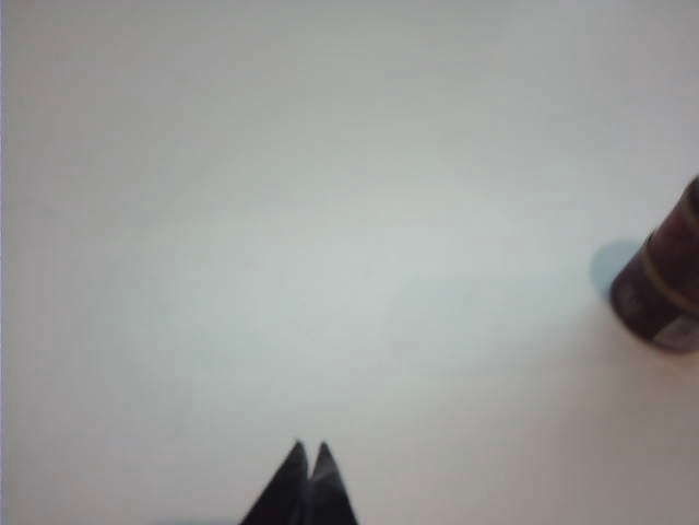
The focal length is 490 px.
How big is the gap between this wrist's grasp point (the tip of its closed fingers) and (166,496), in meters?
0.125

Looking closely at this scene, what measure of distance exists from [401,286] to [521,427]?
0.283 feet

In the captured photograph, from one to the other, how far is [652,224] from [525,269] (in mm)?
89

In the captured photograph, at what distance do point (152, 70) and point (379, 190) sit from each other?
0.643 feet

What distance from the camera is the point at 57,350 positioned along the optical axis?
0.224 meters

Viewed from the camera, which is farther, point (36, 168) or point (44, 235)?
point (36, 168)

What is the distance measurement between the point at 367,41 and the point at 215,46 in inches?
4.62

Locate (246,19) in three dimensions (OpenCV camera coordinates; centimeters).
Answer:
(-9.2, -19.9, 40.6)

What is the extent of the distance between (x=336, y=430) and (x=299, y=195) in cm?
14.0

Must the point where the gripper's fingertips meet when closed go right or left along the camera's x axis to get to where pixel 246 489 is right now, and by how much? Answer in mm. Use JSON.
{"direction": "left", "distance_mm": 34}

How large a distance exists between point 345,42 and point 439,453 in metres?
0.318

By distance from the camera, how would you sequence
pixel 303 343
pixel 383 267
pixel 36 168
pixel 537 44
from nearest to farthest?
pixel 303 343 → pixel 383 267 → pixel 36 168 → pixel 537 44

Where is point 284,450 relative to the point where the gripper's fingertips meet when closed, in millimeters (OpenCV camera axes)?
(-21, 38, 107)

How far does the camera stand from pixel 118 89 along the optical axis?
1.124 ft

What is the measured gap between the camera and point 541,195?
0.300m

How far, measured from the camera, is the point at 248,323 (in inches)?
9.34

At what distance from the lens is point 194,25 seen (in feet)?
1.300

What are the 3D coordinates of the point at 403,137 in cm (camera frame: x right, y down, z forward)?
(2.9, -8.3, 32.7)

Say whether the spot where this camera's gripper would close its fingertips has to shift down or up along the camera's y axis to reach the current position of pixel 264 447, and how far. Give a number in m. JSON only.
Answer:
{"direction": "down", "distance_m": 0.037}

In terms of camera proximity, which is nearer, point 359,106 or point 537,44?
point 359,106

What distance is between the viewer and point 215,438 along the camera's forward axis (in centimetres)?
20.4

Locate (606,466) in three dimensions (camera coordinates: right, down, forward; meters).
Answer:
(0.102, 0.083, 0.204)

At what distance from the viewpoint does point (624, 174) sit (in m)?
0.314

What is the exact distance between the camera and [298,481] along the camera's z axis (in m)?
0.086

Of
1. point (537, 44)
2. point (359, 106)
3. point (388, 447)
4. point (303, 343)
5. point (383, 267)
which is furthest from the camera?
point (537, 44)

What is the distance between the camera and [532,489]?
0.197 metres

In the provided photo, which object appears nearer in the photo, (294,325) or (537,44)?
(294,325)
